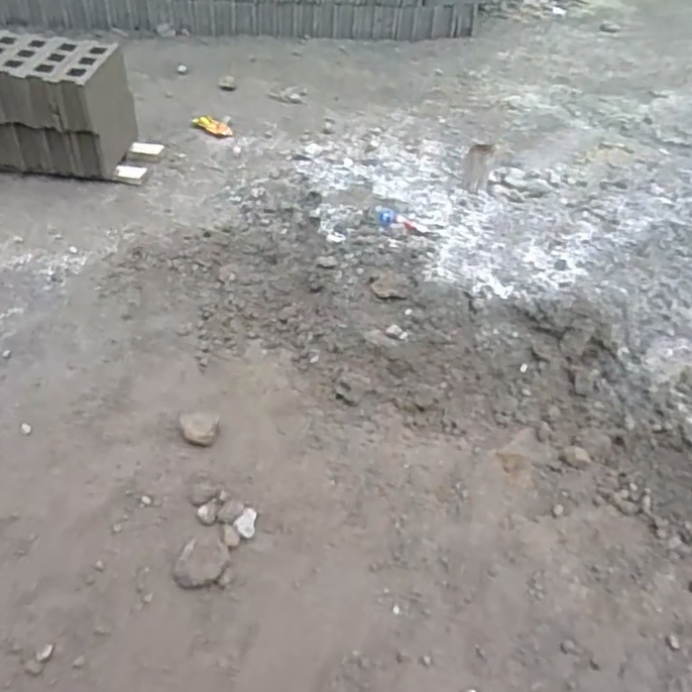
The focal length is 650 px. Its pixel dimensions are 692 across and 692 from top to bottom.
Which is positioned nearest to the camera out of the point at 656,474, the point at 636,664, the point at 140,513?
the point at 636,664

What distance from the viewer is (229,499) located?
169.5cm

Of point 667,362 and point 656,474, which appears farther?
point 667,362

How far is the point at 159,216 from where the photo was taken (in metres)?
2.720

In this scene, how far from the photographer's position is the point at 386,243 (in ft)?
7.333

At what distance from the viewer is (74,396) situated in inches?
76.77

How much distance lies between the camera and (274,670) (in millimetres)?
1428

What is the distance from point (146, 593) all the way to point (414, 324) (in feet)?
3.462

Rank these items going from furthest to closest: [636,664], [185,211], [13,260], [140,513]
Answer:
[185,211] → [13,260] → [140,513] → [636,664]

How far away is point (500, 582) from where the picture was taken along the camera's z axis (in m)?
1.631

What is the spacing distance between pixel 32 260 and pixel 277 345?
1.019 meters

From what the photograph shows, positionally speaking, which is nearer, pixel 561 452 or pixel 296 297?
pixel 561 452

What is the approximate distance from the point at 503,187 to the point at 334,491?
1.673m

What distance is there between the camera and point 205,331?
86.00 inches

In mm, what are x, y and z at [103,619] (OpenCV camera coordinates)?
(-551, 622, 1484)

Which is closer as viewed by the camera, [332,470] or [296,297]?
[332,470]

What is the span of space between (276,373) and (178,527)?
2.001 ft

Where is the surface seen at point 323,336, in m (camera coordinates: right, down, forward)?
(-0.073, -0.031, 2.099)

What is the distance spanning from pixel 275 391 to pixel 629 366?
1094 mm

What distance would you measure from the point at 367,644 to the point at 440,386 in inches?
30.22

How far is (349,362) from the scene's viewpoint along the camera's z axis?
6.617ft

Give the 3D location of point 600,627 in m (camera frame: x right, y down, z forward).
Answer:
(0.610, 0.675, 1.565)

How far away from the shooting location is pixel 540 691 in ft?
4.757
